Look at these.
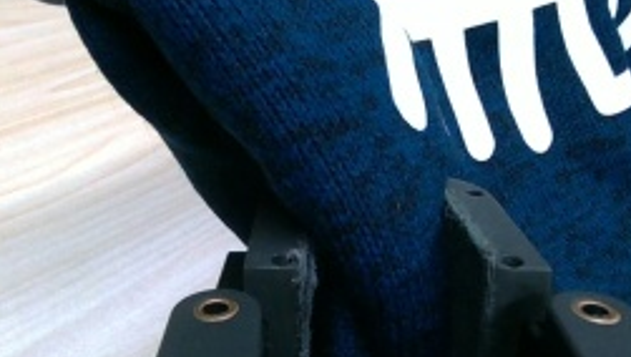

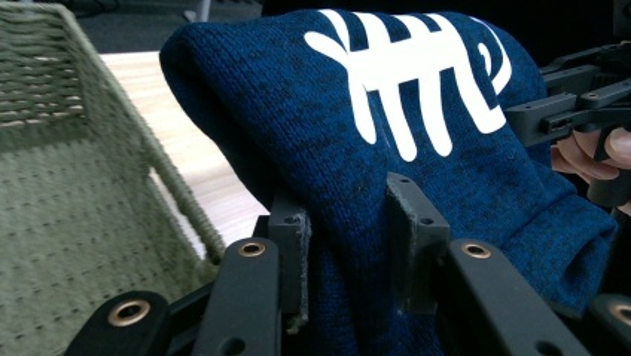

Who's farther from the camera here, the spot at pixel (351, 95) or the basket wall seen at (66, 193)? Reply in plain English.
It would be the basket wall seen at (66, 193).
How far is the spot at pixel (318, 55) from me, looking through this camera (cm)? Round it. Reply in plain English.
Roughly 9 cm from the viewpoint.
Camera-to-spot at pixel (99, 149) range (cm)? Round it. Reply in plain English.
About 31 cm.
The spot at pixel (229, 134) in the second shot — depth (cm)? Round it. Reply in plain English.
Depth: 9 cm.
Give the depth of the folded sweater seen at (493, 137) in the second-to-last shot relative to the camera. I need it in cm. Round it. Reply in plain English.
Estimated at 13 cm.
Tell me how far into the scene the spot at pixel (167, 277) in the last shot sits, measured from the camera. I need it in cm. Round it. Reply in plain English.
That's 26 cm.
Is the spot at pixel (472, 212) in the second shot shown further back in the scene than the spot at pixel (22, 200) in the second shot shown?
No
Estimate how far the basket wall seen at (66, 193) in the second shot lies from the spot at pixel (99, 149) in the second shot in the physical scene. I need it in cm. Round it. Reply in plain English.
About 6 cm.
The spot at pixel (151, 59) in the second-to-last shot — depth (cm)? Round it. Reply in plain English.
Approximately 9 cm.
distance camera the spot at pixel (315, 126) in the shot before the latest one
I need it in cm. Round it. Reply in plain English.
Somewhere near 8 cm.
